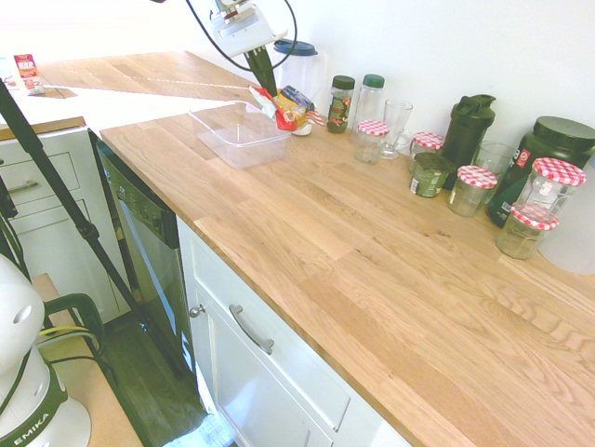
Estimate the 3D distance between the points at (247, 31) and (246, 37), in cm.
1.4
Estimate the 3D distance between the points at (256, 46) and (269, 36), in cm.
4.9
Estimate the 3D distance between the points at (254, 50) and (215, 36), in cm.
11.2
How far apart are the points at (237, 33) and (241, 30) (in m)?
0.01
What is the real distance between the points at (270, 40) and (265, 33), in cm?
1.3
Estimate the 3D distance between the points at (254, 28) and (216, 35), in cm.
13.3
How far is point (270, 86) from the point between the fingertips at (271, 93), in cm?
2.0
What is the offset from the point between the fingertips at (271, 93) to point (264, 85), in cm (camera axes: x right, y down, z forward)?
-1.4, -1.1, -1.8
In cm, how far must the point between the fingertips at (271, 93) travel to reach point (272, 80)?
2.7
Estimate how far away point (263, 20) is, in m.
0.63
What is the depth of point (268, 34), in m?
0.65
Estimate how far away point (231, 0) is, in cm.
63.4
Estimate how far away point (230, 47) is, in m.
0.74
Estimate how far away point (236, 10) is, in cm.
65.1
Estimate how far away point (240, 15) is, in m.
0.66
